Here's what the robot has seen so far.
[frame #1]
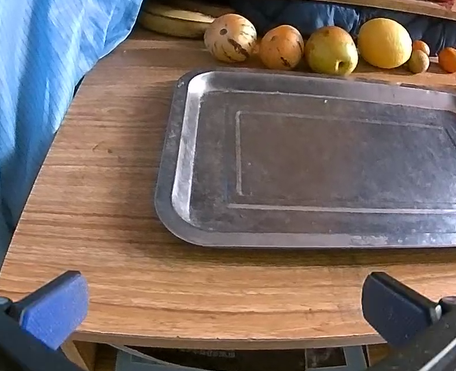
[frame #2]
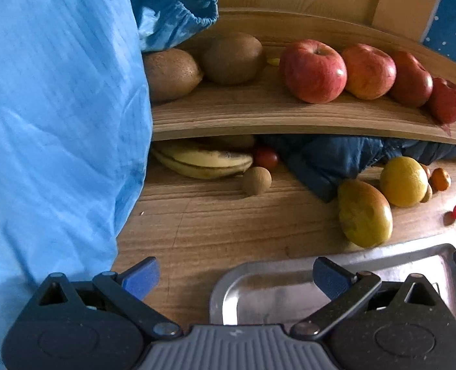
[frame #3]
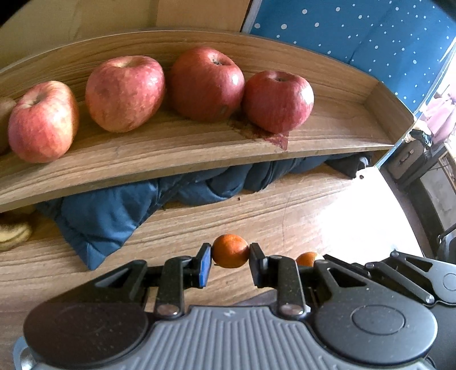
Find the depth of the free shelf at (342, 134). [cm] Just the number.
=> 24.2
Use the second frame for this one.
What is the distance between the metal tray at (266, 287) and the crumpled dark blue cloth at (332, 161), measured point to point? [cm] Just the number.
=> 13.9
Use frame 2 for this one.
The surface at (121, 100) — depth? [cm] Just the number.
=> 14.5
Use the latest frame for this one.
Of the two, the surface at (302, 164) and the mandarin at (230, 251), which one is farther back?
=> surface at (302, 164)
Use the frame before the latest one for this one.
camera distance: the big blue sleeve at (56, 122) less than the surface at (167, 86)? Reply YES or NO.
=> YES
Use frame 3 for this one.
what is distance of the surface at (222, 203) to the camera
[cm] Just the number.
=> 22.4
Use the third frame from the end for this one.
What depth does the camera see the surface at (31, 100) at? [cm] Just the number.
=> 32.8
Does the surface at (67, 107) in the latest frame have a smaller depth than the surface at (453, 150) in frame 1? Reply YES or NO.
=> YES
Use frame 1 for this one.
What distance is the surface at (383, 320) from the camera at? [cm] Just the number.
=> 11.5
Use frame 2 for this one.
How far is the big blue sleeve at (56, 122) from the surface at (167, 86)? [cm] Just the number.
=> 10.2
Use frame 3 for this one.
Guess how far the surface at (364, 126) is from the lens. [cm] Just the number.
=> 27.7
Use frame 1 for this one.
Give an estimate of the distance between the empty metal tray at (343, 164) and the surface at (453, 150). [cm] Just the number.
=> 11.6
